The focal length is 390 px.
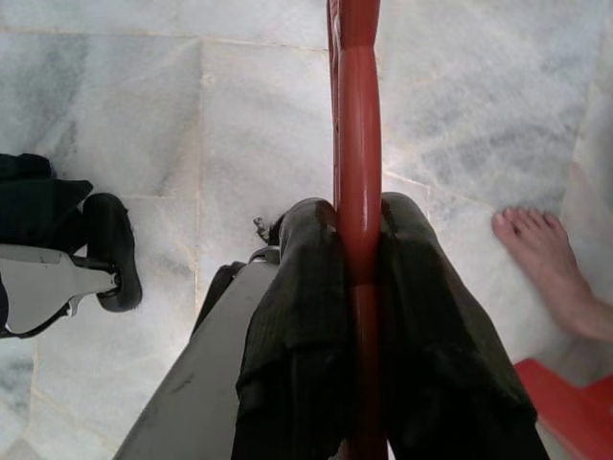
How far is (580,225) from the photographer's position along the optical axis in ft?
2.028

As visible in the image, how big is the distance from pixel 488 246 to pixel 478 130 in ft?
0.611

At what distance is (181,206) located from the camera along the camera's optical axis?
626mm

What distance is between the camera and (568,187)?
61.5 centimetres

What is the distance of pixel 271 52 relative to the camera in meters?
0.593

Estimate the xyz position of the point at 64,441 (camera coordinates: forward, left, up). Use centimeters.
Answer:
(68.3, 42.7, -38.4)

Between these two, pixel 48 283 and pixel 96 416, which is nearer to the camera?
pixel 48 283

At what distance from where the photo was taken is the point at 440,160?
0.614m

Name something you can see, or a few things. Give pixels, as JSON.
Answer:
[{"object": "red hanger", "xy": [356, 145]}]

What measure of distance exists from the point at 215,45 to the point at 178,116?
4.82 inches

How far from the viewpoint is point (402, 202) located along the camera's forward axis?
87 mm

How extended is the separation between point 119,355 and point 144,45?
1.659 ft

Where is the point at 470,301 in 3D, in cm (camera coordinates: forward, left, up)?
(6.2, -2.6, -1.2)

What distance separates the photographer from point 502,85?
23.77 inches

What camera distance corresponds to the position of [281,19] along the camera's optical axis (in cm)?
58.6

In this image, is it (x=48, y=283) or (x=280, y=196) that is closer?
(x=48, y=283)

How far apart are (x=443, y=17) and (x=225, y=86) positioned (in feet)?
1.137
